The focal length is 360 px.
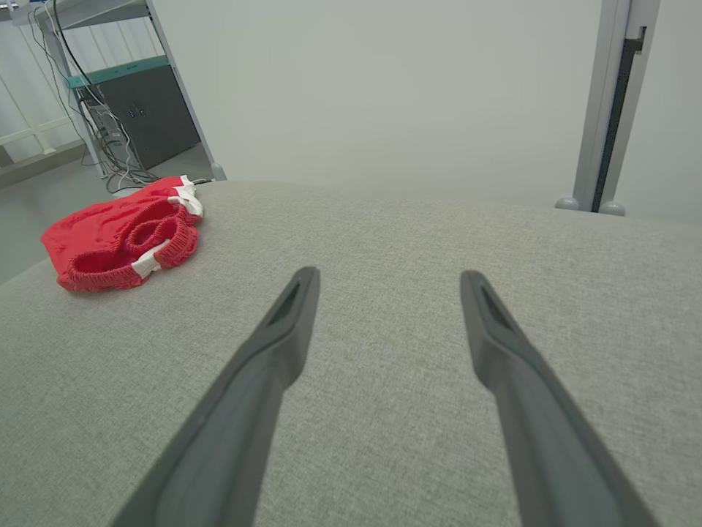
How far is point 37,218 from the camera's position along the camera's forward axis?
185.4 cm

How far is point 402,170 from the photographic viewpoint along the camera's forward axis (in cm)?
74.9

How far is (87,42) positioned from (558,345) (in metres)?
3.221

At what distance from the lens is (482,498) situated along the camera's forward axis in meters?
0.153

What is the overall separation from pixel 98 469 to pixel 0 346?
20.3 cm

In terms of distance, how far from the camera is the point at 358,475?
0.175m

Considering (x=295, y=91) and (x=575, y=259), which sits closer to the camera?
(x=575, y=259)

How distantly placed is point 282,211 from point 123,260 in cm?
17.1

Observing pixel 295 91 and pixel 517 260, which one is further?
pixel 295 91

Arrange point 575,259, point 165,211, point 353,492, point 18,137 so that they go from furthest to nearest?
point 18,137
point 165,211
point 575,259
point 353,492

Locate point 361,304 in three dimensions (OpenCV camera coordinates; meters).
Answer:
(0.008, 0.030, 0.271)

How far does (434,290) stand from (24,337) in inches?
14.06

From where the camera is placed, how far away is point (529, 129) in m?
0.563

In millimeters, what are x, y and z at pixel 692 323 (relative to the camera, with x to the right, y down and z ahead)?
(213, 38, 195)

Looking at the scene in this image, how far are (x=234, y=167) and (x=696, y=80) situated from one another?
104.5 cm

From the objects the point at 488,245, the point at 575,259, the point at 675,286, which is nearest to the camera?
the point at 675,286

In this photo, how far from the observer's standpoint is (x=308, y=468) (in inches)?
7.24

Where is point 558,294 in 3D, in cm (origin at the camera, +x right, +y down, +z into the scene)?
(14.8, 2.2, 24.0)

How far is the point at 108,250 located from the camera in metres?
0.370

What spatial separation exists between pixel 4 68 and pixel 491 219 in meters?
3.190

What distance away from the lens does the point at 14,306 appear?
1.255 ft

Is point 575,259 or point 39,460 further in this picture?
point 575,259

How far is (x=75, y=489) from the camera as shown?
8.24 inches
